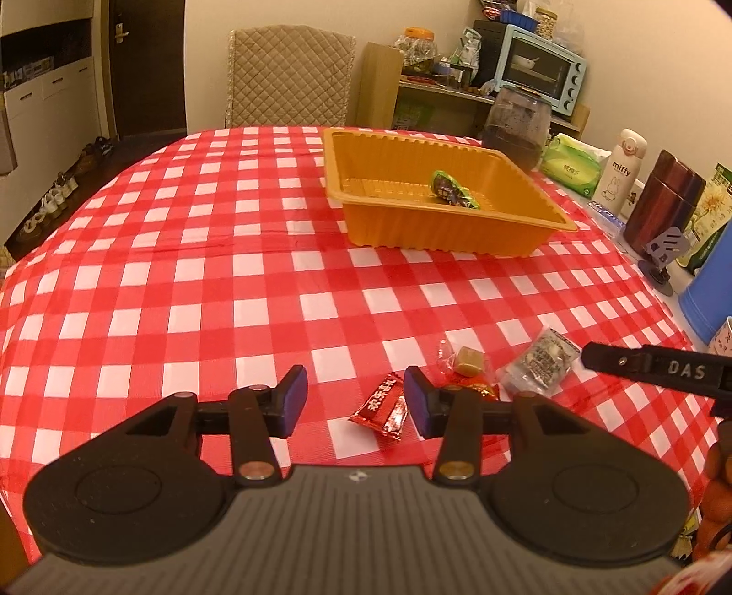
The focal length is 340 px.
**From the camera's point of view, is the red snack packet seen at [382, 412] or the dark jar seen at [517, 128] farther away?**
the dark jar

**From the camera's point of view, is the grey packet seen at [544, 361] or the orange tray seen at [438, 228] farther away?**
the orange tray

**From the camera's point of view, is the green tissue pack seen at [571, 165] or the white bottle seen at [624, 169] farther away?**
the green tissue pack

**From the camera's point of view, is the green snack seen at [452, 187] or point [463, 51] farther away?**
point [463, 51]

**From the camera's point of view, is the quilted chair seen at [293, 77] or point [453, 165] farther away?**
the quilted chair seen at [293, 77]

